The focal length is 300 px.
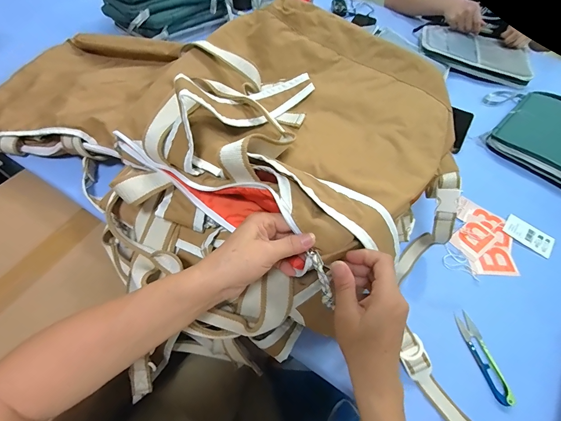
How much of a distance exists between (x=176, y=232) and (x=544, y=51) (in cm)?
136.1

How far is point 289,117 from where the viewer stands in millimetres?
427

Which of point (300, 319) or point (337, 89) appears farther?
point (337, 89)

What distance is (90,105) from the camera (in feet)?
1.82

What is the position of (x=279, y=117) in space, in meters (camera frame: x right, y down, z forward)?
(-0.001, -0.134, 0.428)

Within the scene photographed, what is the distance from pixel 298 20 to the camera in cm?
49.6

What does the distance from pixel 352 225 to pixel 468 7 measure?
102.3 cm

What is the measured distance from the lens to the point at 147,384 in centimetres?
41.7

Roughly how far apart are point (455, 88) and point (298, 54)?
0.57 m

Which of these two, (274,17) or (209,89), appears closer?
(209,89)

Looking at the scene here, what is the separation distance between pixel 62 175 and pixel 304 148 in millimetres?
538

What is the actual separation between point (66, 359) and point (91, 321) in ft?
0.11

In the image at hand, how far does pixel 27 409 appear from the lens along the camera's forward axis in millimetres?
243

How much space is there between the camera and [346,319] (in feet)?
0.88

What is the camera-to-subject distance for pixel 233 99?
42.1 cm

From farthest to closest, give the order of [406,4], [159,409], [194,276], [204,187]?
[406,4]
[159,409]
[204,187]
[194,276]

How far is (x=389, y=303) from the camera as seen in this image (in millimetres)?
263

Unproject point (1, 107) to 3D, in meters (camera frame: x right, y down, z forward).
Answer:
(-0.563, -0.208, 0.595)

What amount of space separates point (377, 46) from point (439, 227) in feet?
0.98

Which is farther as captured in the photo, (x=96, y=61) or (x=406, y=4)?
(x=406, y=4)

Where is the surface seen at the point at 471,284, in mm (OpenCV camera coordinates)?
(310, 121, 482)

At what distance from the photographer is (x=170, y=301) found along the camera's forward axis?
26.4cm

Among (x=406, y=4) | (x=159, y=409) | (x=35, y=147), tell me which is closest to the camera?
(x=159, y=409)
